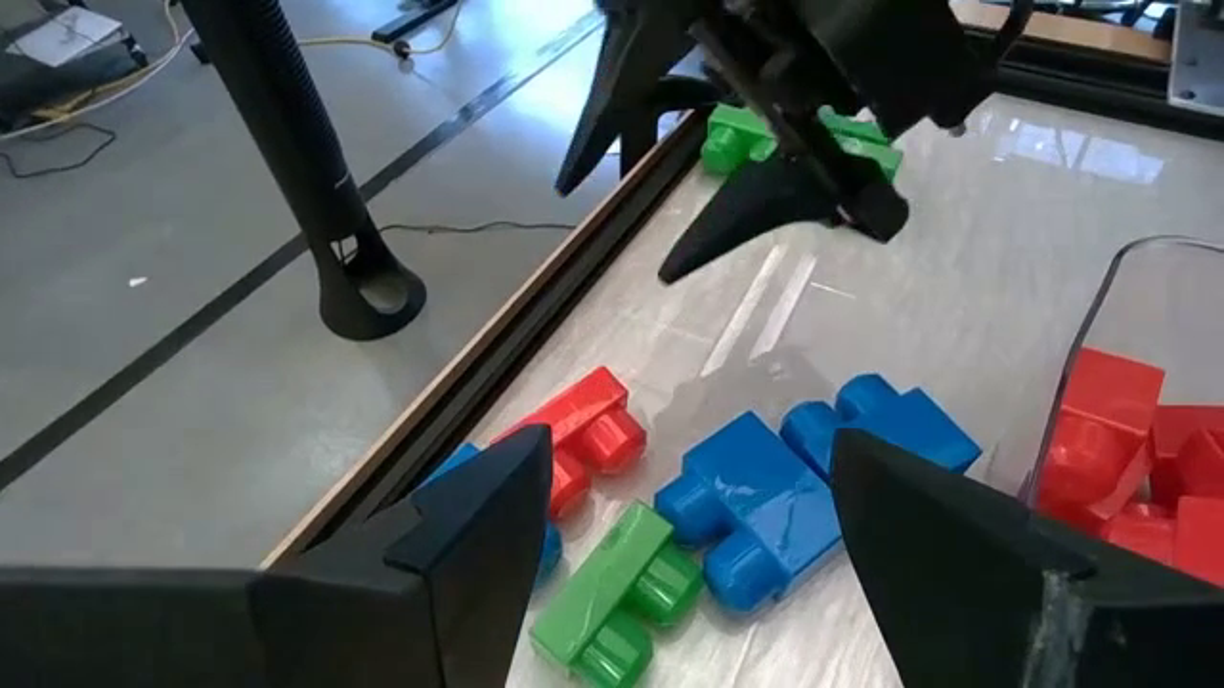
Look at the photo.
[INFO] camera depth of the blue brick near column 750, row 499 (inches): 9.5
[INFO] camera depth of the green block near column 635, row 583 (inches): 8.9
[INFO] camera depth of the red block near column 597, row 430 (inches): 10.7
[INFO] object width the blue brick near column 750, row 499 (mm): 53
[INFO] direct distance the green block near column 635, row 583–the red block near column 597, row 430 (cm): 6.9
